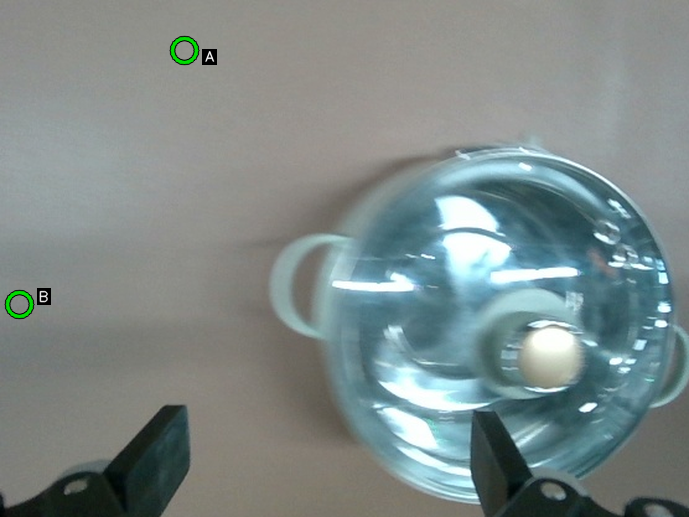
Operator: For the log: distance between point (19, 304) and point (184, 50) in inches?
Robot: 10.3
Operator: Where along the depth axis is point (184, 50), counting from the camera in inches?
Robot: 16.1
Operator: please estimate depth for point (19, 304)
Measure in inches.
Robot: 16.6
